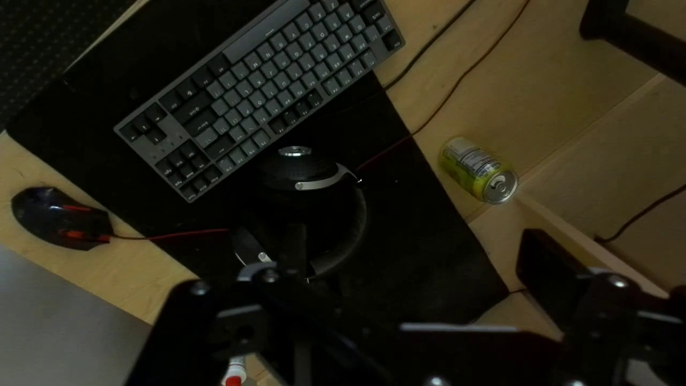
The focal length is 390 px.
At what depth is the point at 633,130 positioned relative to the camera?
0.712 meters

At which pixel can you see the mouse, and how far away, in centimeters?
(59, 217), 50.2 centimeters

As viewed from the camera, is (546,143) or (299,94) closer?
(299,94)

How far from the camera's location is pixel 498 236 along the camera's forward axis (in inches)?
30.14

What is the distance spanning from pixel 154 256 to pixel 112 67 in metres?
0.277

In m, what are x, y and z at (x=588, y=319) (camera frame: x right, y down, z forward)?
(0.057, 0.029, 0.091)

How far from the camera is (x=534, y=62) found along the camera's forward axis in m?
0.597

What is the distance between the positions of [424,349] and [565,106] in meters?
0.691

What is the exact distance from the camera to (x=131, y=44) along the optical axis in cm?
45.4

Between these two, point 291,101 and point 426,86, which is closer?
point 291,101

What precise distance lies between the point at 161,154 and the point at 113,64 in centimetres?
11.5

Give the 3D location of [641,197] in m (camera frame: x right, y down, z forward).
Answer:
(0.612, 0.004, 0.806)

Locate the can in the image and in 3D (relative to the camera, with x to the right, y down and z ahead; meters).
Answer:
(471, 163), at (0.183, -0.045, 0.557)

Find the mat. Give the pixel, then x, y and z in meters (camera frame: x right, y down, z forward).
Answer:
[418,231], at (0.135, 0.065, 0.704)

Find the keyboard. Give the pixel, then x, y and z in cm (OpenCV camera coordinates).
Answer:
[262,91], at (-9.9, -12.9, 48.7)

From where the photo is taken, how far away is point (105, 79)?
1.522ft

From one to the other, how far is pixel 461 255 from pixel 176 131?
0.553 meters

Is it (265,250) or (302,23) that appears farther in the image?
(265,250)

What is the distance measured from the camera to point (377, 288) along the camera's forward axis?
2.461ft

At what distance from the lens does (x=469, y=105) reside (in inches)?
23.78

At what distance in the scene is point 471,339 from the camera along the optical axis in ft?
0.305
